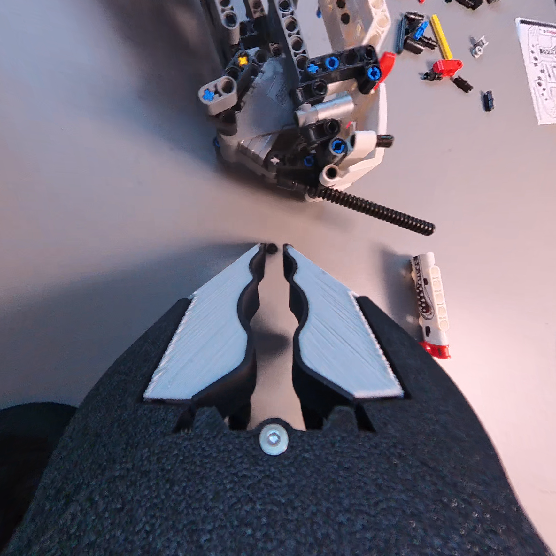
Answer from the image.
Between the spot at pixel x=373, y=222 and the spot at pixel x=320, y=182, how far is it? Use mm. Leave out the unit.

65

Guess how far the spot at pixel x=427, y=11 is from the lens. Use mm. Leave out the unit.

212

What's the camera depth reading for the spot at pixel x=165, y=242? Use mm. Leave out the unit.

141

